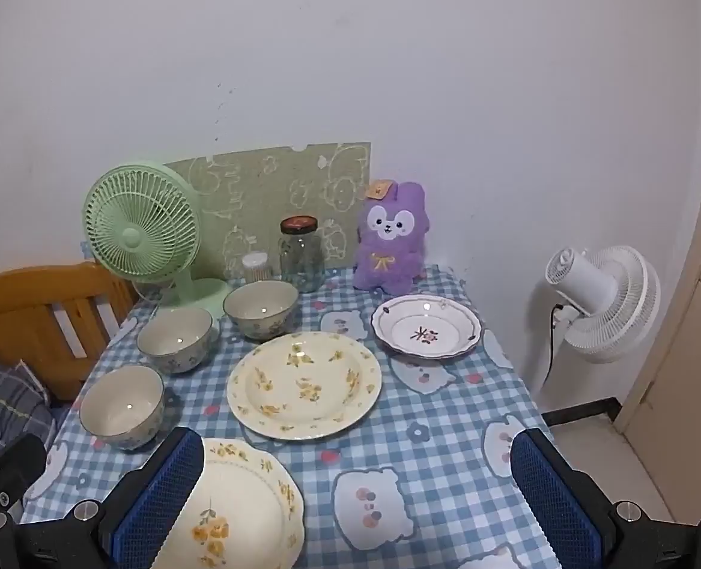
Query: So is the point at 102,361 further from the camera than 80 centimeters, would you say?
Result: Nope.
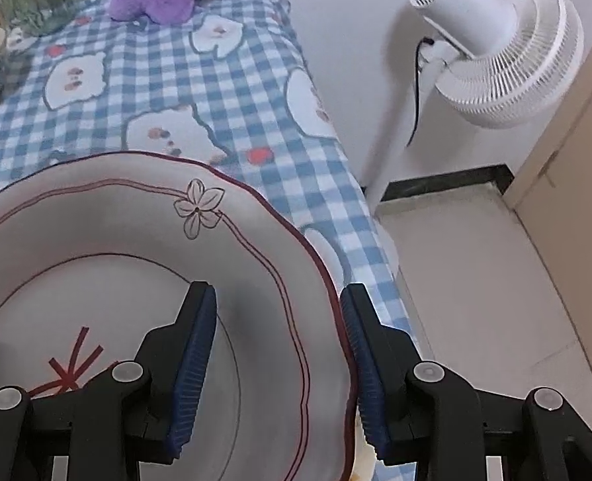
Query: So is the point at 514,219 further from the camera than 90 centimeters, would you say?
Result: Yep.
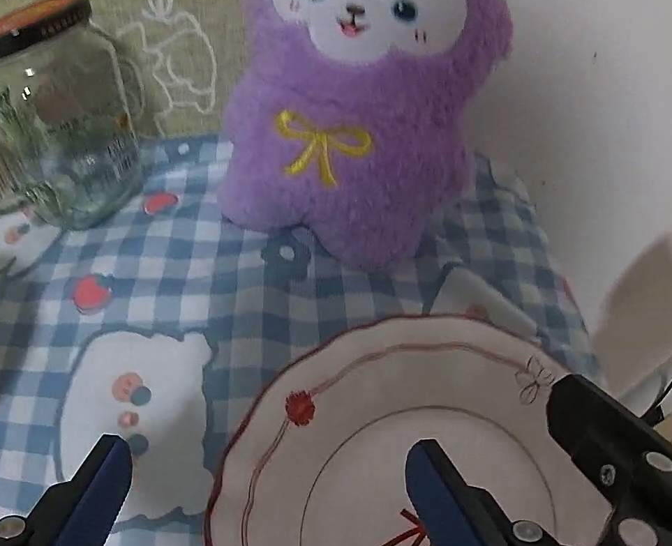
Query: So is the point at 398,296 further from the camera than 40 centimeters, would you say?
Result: Nope.
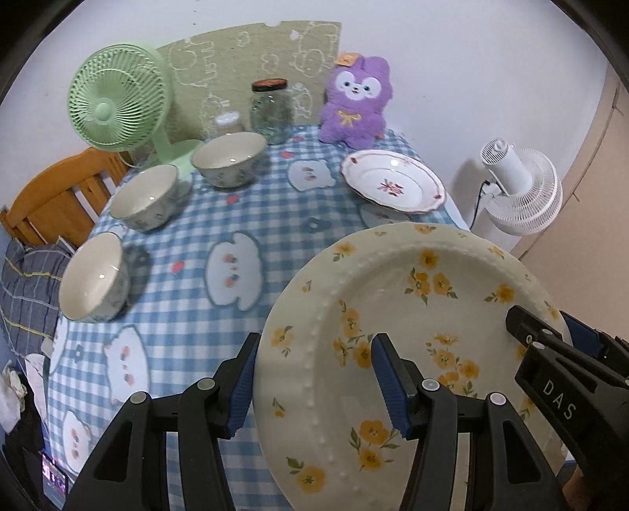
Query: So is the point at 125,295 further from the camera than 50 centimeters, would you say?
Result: Nope.
